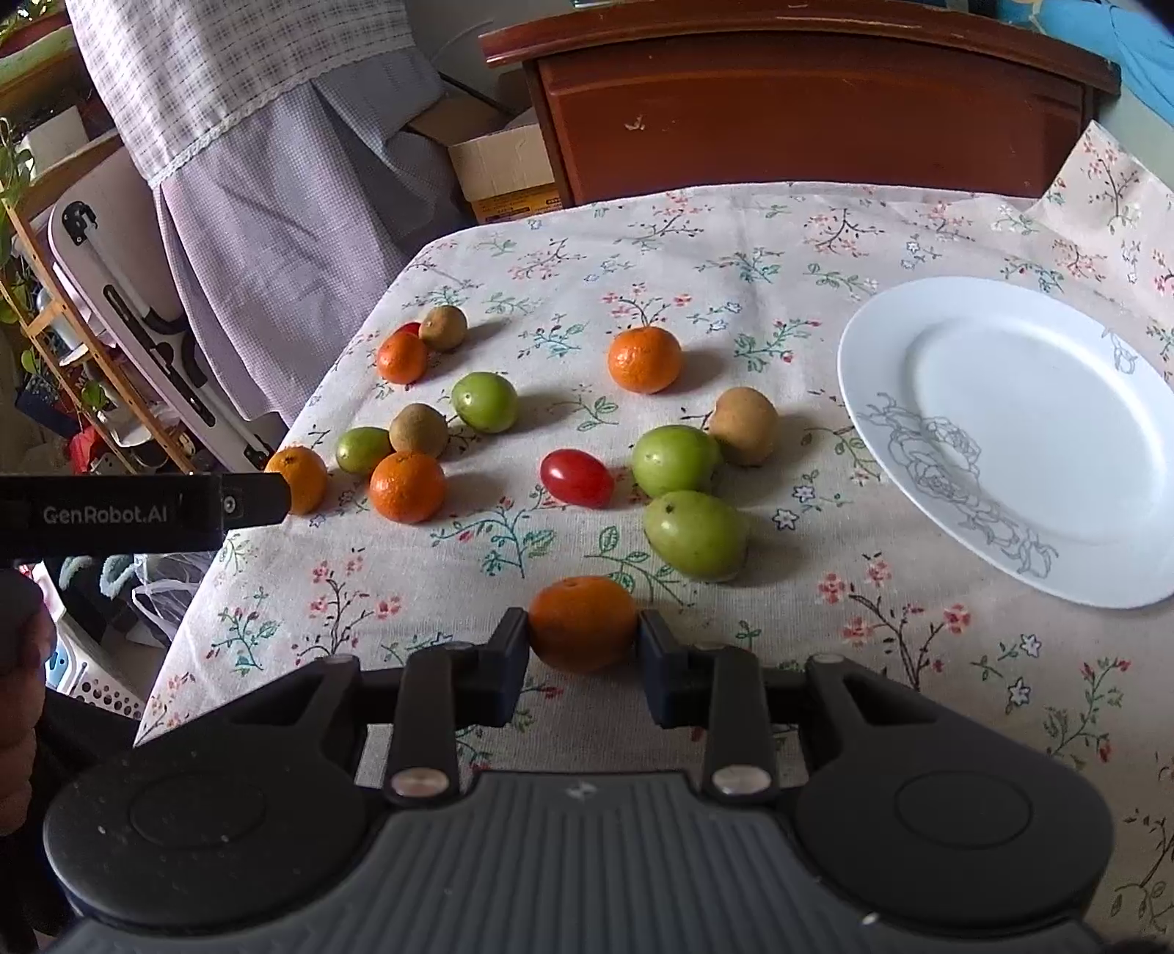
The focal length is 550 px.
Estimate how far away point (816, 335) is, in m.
0.247
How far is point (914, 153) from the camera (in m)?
0.291
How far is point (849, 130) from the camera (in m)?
0.296
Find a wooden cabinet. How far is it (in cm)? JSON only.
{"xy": [807, 96], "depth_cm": 28.3}
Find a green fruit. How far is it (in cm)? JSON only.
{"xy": [695, 535], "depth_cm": 16.6}
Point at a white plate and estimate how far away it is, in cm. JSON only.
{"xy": [1028, 434], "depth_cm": 17.4}
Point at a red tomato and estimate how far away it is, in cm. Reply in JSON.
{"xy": [577, 478], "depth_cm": 20.3}
